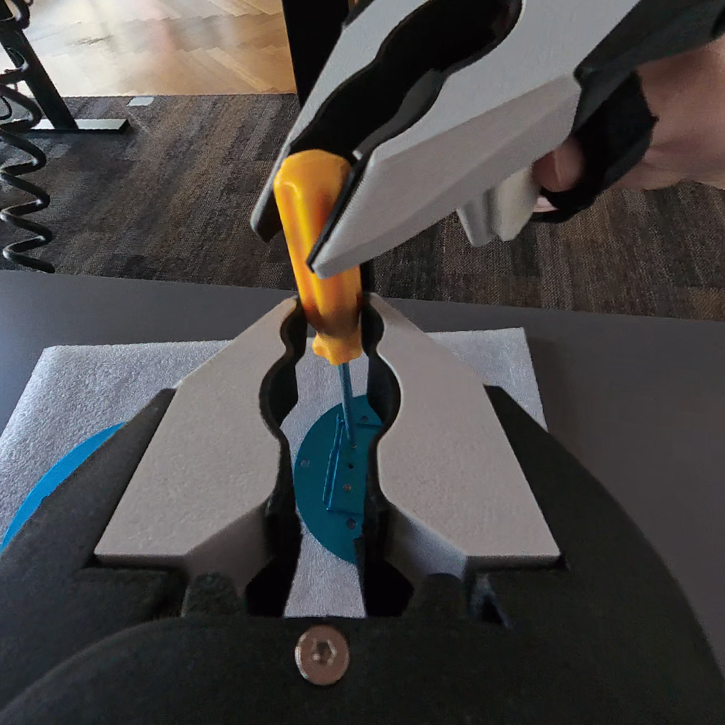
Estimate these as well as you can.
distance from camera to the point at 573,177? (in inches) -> 4.8
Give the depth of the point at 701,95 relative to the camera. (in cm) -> 14.3
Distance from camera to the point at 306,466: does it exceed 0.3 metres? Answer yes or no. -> No
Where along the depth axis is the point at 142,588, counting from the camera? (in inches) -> 2.4
